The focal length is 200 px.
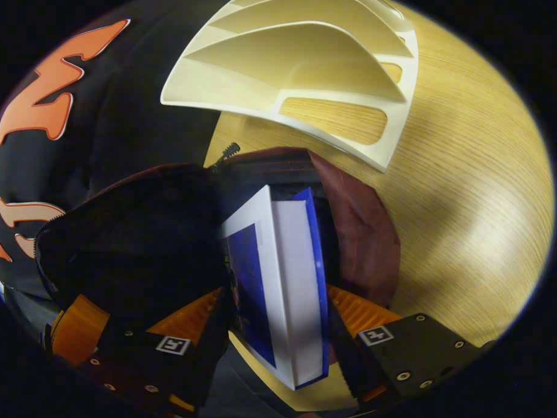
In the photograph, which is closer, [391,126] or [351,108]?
[391,126]

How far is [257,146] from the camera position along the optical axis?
32.7 cm

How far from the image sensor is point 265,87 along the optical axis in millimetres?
251

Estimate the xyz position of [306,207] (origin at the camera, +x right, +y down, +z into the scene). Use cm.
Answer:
(1.3, -0.1, 9.3)

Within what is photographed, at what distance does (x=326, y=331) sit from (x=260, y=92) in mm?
327

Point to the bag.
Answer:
(352,229)

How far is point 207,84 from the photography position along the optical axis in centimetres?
20.0

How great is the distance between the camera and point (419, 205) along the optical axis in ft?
0.462

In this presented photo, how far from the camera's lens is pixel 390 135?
0.158m

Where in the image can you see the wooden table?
(467,168)

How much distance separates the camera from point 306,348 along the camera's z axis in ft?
0.250

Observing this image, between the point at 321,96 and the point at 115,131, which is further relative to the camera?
the point at 115,131

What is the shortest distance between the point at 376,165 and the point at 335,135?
0.254ft

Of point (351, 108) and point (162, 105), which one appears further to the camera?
point (162, 105)

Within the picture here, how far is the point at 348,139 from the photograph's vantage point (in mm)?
194

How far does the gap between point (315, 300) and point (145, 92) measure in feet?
1.653

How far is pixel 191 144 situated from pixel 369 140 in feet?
1.481

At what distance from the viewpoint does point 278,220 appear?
87 millimetres

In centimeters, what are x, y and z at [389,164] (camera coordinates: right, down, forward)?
(10.9, -4.9, 16.5)

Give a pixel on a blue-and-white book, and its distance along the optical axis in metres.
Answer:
(290, 278), 0.083 metres

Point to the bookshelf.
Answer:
(297, 64)
